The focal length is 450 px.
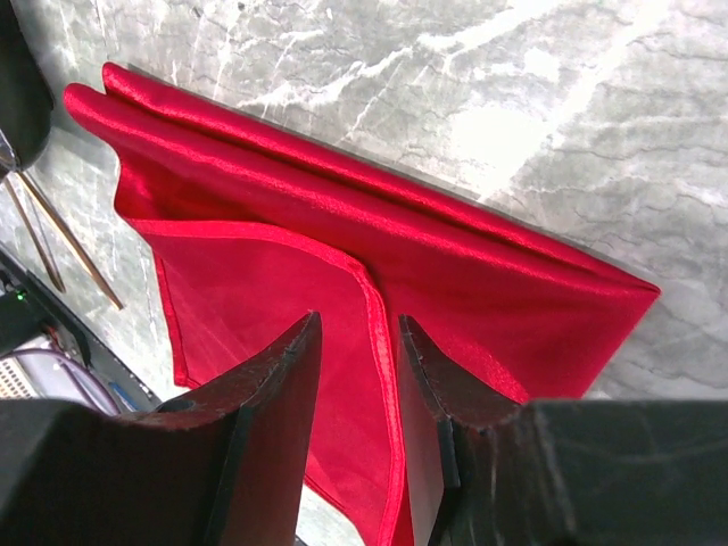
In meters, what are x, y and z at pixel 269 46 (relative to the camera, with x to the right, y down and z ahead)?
(-0.036, -0.077, 0.153)

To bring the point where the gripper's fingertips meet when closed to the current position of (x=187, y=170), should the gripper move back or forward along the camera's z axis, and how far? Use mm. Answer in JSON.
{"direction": "forward", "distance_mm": 36}

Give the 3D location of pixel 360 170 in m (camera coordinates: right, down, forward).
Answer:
(-0.004, -0.033, 0.147)

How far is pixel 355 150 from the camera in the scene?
0.151 meters

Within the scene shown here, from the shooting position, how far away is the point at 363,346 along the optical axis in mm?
194

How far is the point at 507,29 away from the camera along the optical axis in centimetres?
10.7

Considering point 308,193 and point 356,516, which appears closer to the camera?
point 308,193

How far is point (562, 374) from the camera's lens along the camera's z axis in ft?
0.445

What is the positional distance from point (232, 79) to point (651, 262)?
15.5 centimetres

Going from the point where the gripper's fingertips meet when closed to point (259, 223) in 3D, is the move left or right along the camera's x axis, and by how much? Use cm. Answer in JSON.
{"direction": "left", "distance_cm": 4.2}

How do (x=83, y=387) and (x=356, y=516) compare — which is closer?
(x=356, y=516)

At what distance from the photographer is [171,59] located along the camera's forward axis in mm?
187

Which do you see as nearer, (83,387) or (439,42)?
(439,42)

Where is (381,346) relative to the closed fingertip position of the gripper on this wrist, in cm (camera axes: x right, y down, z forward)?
(0.9, 1.3, 3.5)

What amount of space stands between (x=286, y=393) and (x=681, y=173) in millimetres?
101

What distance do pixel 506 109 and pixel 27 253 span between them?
546mm

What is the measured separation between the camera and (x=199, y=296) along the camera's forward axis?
10.28 inches

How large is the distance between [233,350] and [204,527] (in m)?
0.218

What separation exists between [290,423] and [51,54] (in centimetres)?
26.5

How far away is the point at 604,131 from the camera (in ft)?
0.343

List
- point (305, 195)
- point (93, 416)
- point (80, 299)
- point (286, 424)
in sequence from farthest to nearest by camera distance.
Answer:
point (80, 299), point (305, 195), point (286, 424), point (93, 416)

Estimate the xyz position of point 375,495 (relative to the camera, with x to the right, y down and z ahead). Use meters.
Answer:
(0.002, 0.124, 0.246)

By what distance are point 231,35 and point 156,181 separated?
9.1 centimetres

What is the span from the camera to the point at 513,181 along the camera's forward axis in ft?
0.405

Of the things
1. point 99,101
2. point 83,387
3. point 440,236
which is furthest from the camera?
point 83,387

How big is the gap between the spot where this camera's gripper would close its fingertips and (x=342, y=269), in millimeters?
31

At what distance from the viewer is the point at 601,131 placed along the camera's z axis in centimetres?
10.5
